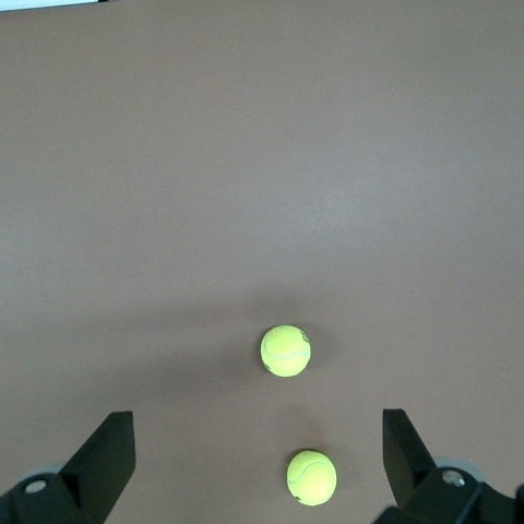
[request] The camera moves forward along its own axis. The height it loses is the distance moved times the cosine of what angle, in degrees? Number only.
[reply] 3
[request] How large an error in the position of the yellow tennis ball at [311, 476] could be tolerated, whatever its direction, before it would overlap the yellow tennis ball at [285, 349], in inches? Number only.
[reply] 5
